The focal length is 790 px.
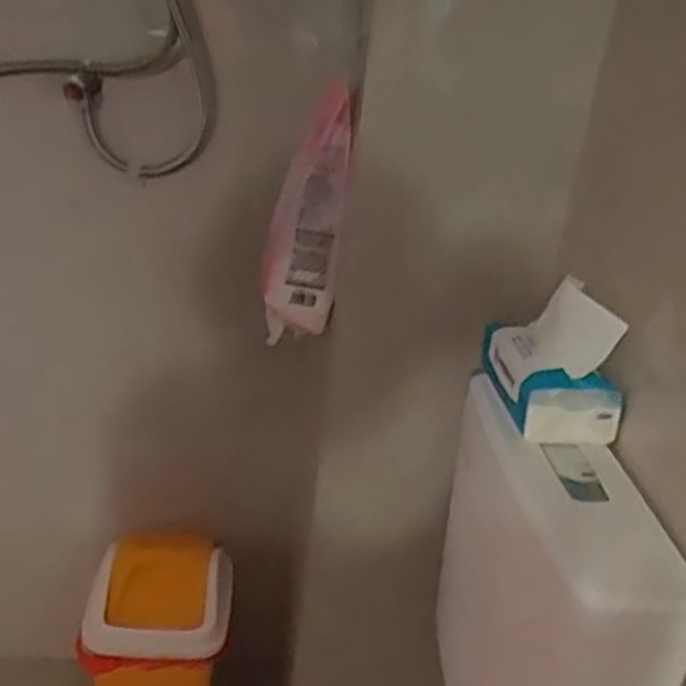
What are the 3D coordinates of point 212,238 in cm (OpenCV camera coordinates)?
(-21.5, -17.1, 130.1)

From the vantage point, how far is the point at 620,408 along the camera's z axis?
750 millimetres

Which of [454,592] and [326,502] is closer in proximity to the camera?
[454,592]

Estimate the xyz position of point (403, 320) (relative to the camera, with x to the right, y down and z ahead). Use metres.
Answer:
(0.076, -0.028, 0.993)

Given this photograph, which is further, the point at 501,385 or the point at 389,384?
the point at 389,384

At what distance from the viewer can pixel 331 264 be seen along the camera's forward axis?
0.971 m

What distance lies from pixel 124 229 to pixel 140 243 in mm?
44

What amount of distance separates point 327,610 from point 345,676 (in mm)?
110

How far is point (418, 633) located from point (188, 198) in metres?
0.742

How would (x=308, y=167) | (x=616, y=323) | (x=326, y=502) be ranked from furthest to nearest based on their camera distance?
(x=326, y=502) > (x=308, y=167) > (x=616, y=323)

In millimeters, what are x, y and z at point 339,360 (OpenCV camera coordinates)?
(-5, 22, 1007)

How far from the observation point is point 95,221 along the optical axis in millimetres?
1219

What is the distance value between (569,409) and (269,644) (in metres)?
0.818

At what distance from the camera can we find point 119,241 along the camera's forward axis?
127.9cm

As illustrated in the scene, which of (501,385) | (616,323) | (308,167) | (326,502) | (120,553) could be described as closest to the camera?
(616,323)

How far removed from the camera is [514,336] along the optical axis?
0.814 meters

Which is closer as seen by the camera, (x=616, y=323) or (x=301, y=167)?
(x=616, y=323)

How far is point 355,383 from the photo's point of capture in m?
1.018

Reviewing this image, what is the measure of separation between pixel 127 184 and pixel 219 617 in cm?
66.8

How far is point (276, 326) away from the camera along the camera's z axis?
39.40 inches

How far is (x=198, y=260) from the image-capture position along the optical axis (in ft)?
4.403

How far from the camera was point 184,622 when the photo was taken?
122.0 cm

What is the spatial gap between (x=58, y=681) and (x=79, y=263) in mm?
702
